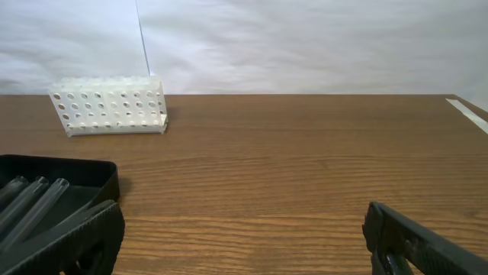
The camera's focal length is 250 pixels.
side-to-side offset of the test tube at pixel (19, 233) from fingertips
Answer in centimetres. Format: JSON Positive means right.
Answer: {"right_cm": -25.2}
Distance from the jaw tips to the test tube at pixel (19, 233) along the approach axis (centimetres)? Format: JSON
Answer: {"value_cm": 11.6}
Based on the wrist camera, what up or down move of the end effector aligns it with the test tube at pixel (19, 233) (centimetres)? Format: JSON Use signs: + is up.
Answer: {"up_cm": -14.9}
